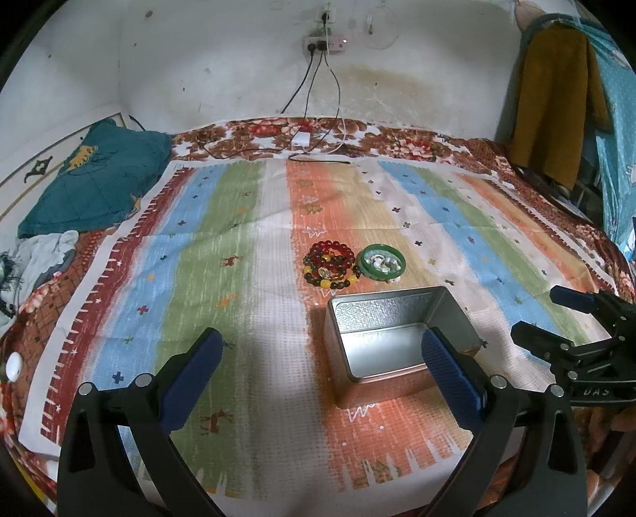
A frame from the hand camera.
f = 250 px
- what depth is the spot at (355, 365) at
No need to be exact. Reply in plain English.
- The spot at (355, 365) is at a depth of 0.25 metres.
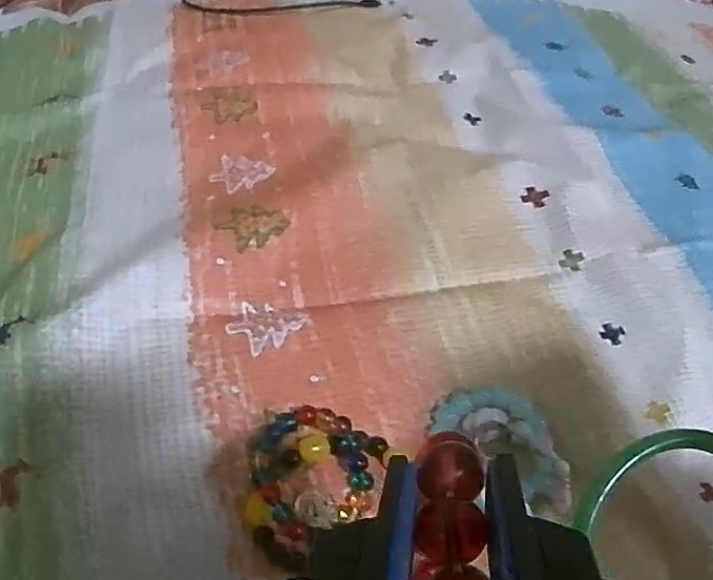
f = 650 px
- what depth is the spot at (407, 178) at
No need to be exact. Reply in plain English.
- The spot at (407, 178) is at a depth of 0.43 metres.
